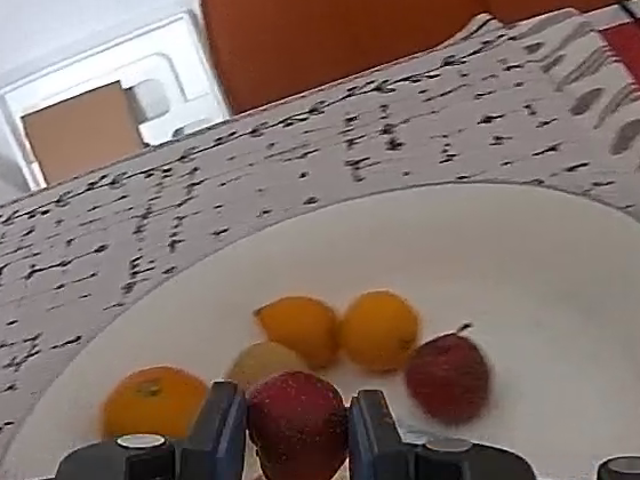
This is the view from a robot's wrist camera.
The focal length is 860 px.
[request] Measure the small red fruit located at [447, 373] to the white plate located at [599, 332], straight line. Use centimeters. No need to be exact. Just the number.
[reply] 4
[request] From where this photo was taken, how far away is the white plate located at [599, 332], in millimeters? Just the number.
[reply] 226
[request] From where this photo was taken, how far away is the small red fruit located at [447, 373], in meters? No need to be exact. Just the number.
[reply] 0.23
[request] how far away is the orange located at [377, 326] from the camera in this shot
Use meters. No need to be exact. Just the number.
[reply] 0.26
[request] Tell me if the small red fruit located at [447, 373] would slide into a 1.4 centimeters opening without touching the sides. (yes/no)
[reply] No.
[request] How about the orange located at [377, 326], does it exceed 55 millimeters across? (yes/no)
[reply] No.
